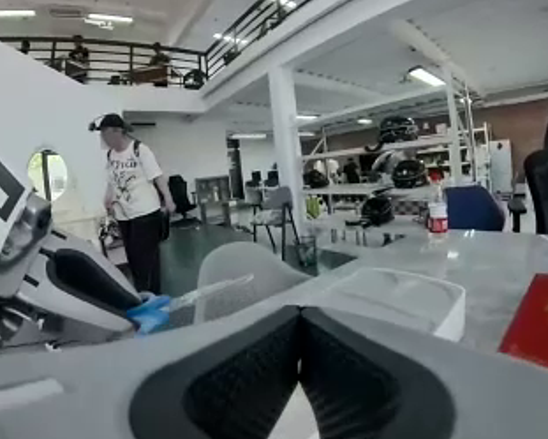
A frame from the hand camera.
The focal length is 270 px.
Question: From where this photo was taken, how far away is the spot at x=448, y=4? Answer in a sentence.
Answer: It's 1.78 metres away.

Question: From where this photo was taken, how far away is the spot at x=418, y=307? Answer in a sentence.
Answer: It's 0.34 metres away.

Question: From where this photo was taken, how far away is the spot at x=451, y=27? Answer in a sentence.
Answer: It's 2.29 metres away.

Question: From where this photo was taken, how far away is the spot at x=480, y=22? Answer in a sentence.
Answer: It's 2.06 metres away.

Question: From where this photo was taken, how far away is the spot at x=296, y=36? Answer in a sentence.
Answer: It's 2.65 metres away.

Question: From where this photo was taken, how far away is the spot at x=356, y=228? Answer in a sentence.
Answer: It's 2.66 metres away.

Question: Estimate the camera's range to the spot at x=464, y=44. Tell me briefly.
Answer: Close to 2.67 metres.

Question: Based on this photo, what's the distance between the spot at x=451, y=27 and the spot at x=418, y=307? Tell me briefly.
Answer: Looks like 3.67 metres.

